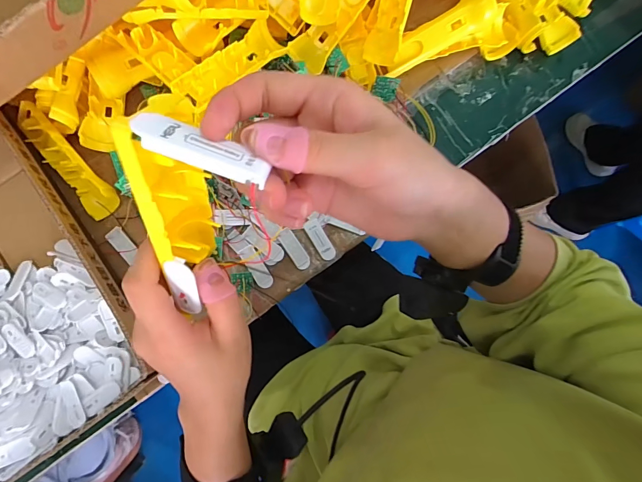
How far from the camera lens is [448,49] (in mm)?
503

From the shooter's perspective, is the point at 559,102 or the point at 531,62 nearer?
the point at 531,62

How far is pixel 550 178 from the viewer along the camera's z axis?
1.08m

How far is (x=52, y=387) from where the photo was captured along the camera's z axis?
0.38m

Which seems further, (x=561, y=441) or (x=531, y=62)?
(x=531, y=62)

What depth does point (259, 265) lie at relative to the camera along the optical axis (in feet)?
1.48

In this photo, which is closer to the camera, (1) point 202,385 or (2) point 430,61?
(1) point 202,385

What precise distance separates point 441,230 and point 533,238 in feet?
0.48

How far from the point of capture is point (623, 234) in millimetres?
1349

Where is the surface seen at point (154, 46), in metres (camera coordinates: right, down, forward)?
(-0.199, -0.231, 0.422)

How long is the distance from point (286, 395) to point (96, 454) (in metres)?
0.64

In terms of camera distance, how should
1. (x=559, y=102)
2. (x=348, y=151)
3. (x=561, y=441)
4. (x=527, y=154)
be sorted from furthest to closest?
(x=559, y=102) → (x=527, y=154) → (x=561, y=441) → (x=348, y=151)

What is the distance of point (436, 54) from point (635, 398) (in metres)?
0.46

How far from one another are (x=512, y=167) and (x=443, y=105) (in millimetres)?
917

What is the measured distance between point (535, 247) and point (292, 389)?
0.43 meters

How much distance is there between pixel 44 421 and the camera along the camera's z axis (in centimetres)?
36.7

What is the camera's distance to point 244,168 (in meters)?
0.15

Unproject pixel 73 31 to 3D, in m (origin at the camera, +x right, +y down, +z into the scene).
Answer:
(-0.229, -0.193, 0.328)

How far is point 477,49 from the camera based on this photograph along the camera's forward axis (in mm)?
522

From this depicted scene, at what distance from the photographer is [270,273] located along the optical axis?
456mm

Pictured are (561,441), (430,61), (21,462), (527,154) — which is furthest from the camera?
(527,154)

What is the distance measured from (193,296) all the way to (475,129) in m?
0.47

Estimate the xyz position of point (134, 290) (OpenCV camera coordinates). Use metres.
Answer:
(-0.102, 0.027, 0.194)
